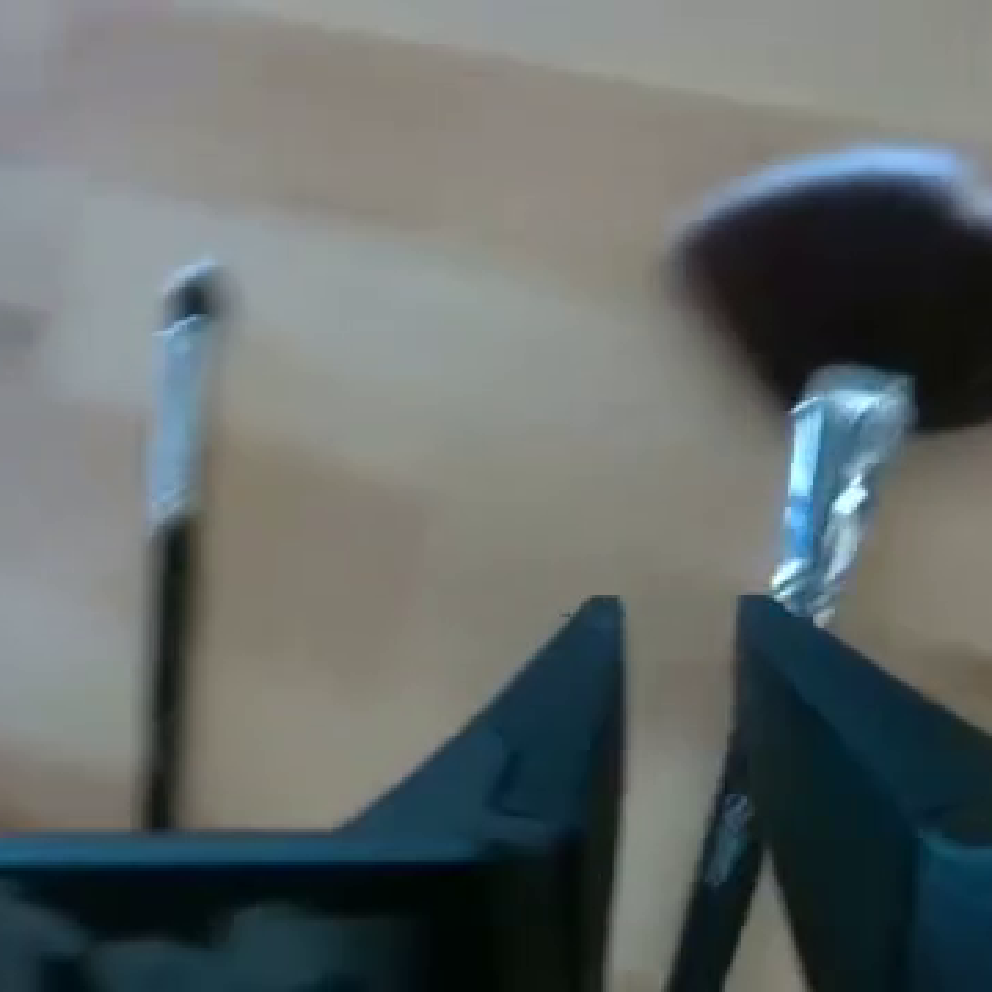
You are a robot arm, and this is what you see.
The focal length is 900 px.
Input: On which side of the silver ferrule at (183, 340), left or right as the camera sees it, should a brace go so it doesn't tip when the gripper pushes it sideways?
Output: left
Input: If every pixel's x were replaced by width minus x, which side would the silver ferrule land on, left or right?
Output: right
